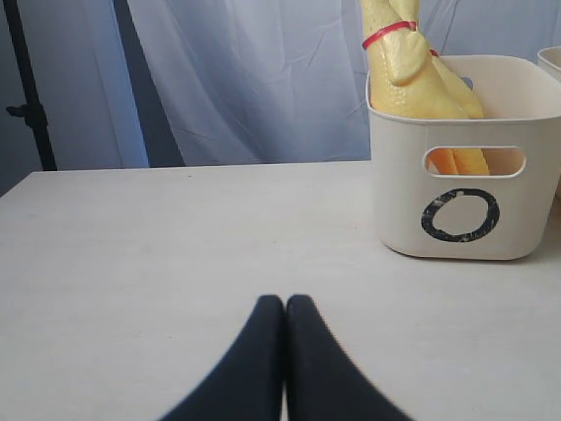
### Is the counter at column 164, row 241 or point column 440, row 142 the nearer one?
Point column 440, row 142.

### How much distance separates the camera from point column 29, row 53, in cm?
Approximately 76.0 centimeters.

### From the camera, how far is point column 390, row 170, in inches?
Approximately 17.1 inches.

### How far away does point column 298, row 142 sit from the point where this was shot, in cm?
Approximately 86.7 centimeters.

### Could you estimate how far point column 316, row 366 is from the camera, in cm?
Approximately 8.4 centimeters.

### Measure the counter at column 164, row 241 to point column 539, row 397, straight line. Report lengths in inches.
Approximately 14.7 inches.

